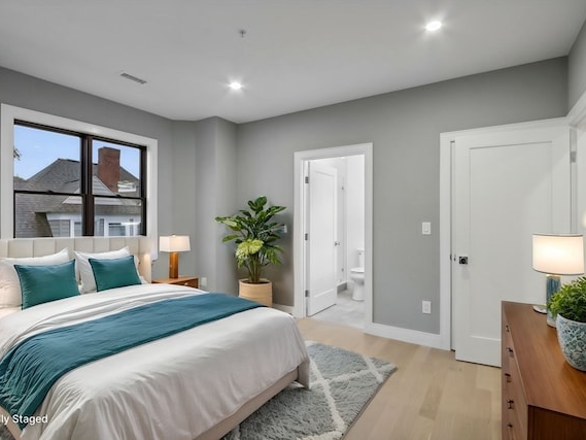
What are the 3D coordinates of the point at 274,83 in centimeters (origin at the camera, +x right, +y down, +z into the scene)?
(-19, -139, 340)

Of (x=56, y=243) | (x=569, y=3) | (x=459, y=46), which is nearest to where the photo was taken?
(x=569, y=3)

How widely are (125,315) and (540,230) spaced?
3.34 meters

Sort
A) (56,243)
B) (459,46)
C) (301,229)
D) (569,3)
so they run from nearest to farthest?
(569,3) → (459,46) → (56,243) → (301,229)

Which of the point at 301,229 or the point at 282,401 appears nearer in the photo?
the point at 282,401

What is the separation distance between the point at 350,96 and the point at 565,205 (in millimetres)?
2253

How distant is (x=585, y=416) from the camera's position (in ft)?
2.95

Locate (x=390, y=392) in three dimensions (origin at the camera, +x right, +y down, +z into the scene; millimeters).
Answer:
(732, 1293, 2520)

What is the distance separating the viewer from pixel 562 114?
112 inches

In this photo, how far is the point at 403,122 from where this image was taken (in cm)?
356

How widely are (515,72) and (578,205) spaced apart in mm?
1281

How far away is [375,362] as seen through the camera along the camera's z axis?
9.77ft

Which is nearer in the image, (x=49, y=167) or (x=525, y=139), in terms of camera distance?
(x=525, y=139)

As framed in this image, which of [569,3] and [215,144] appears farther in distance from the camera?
[215,144]

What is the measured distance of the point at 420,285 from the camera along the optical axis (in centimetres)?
346

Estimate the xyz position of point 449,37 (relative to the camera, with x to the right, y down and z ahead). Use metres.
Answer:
(1.19, -1.39, 2.57)

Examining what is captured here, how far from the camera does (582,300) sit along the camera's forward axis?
4.03 feet

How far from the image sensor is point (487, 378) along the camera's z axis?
2.76m

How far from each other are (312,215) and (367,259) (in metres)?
1.06

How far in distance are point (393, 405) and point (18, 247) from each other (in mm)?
3416

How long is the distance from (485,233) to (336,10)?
7.44ft

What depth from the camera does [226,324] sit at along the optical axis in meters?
2.16

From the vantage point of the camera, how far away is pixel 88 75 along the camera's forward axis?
3142 mm
